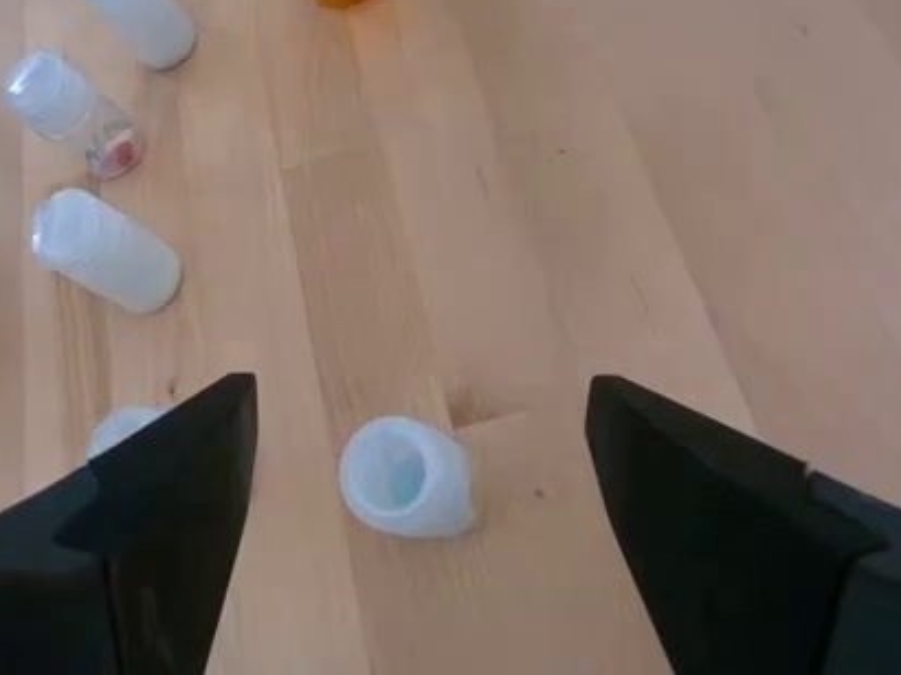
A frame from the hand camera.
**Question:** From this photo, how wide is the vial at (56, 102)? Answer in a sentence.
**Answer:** From the image, the width of the vial at (56, 102) is estimated at 3 centimetres.

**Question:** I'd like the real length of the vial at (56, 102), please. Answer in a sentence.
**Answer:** The overall length of the vial at (56, 102) works out to 7 centimetres.

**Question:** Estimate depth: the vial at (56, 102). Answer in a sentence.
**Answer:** Looking through the camera, the vial at (56, 102) is about 30 centimetres away.

